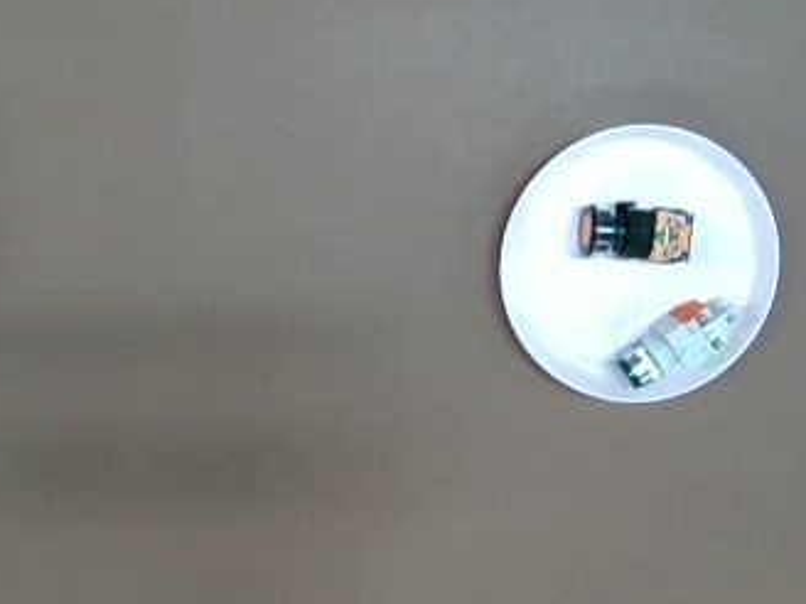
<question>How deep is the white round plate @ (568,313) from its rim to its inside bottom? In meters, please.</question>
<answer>0.012</answer>
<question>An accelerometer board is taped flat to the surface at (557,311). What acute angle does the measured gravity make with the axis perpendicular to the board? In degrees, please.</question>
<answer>3</answer>
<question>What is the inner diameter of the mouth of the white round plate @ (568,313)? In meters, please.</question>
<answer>0.173</answer>
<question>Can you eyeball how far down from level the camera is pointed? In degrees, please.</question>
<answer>81</answer>
